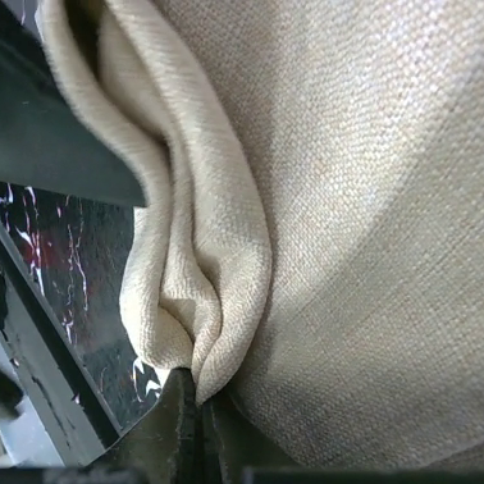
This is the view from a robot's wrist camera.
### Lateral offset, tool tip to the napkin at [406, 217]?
right: 32 mm

